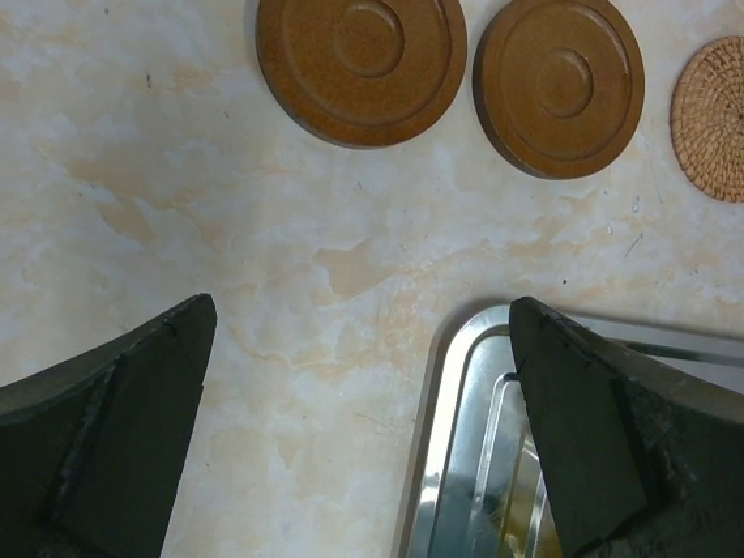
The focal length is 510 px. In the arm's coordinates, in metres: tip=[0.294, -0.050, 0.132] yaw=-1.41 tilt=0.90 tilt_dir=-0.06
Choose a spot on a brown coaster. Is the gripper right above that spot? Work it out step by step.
Brown coaster: pixel (362, 45)
Where the gripper would land: (304, 281)
Gap right in the image: about 0.029 m
Gap up in the image: about 0.120 m
Image right, in the arm's axes = (cos(yaw), sin(yaw)) = (cos(-1.41), sin(-1.41)) = (0.160, -0.987)
Image up, in the arm's axes = (-sin(yaw), cos(yaw)) = (0.987, 0.160)
Move = gap right * image right + gap up * image up = 0.029 * (0.160, -0.987) + 0.120 * (0.987, 0.160) = (0.123, -0.009) m
New position = tip + move = (0.294, -0.050) + (0.123, -0.009) = (0.417, -0.059) m
Distance to move = sqrt(0.123^2 + (-0.009)^2) = 0.123 m
Lined up (within 0.02 m)? 0.123 >= 0.02, so no
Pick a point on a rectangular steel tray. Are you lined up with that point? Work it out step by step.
Rectangular steel tray: pixel (475, 498)
Where the gripper would land: (304, 281)
Gap right in the image: about 0.102 m
Gap up in the image: about -0.131 m
Image right, in the arm's axes = (cos(yaw), sin(yaw)) = (cos(-1.41), sin(-1.41)) = (0.160, -0.987)
Image up, in the arm's axes = (-sin(yaw), cos(yaw)) = (0.987, 0.160)
Move = gap right * image right + gap up * image up = 0.102 * (0.160, -0.987) + (-0.131) * (0.987, 0.160) = (-0.113, -0.122) m
New position = tip + move = (0.294, -0.050) + (-0.113, -0.122) = (0.181, -0.172) m
Distance to move = sqrt((-0.113)^2 + (-0.122)^2) = 0.166 m
Lined up (within 0.02 m)? 0.166 >= 0.02, so no
